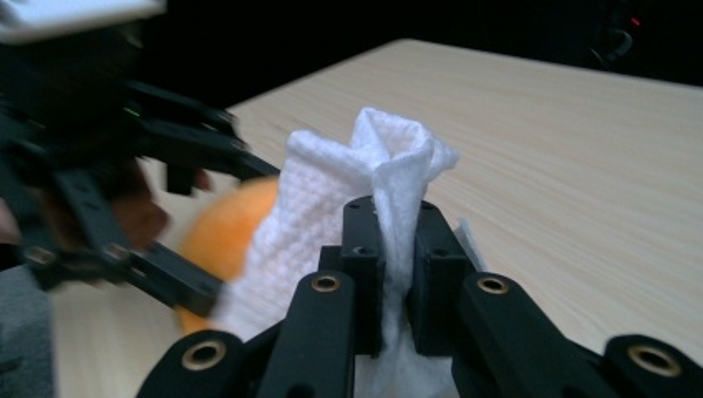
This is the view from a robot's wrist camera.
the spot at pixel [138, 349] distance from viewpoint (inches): 9.1
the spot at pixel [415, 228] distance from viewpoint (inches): 3.5
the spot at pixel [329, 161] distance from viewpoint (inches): 4.4
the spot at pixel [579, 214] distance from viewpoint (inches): 10.4
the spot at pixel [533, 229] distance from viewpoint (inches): 10.2
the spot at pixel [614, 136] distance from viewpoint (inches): 13.1
